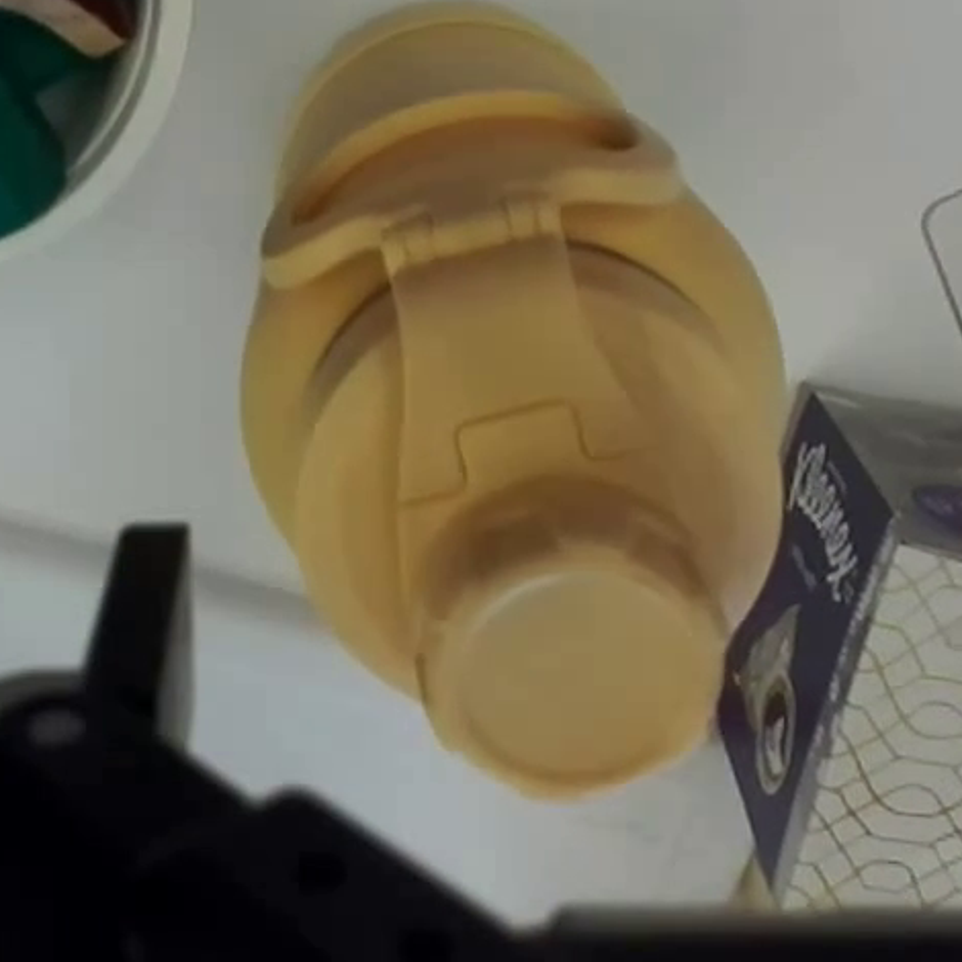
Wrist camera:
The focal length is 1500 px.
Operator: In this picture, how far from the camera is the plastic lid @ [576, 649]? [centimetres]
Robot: The plastic lid @ [576, 649] sits 17.2 centimetres from the camera.
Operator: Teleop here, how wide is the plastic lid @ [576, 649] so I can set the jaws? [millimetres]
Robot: The plastic lid @ [576, 649] is roughly 33 millimetres across.
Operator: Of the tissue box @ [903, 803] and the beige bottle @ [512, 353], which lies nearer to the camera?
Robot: In the comparison between the tissue box @ [903, 803] and the beige bottle @ [512, 353], the closer to the camera is the beige bottle.
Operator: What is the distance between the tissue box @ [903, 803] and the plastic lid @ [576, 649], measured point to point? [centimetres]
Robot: The direct distance between the tissue box @ [903, 803] and the plastic lid @ [576, 649] works out to 22.9 centimetres.
